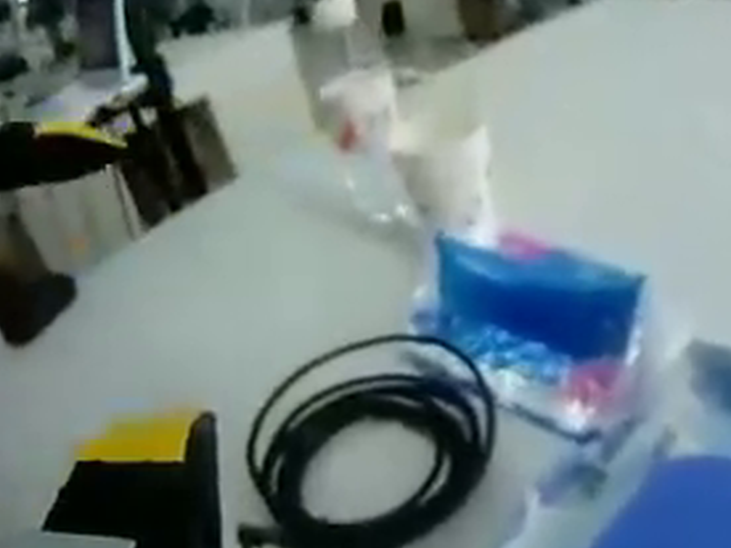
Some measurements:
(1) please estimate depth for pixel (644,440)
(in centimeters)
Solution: Approximately 20.3 centimeters.
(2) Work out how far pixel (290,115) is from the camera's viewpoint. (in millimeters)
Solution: Approximately 2072 millimeters.
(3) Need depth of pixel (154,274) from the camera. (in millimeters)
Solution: Approximately 502 millimeters.
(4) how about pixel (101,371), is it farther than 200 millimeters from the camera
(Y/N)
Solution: Y.
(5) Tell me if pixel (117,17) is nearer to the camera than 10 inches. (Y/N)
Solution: N.
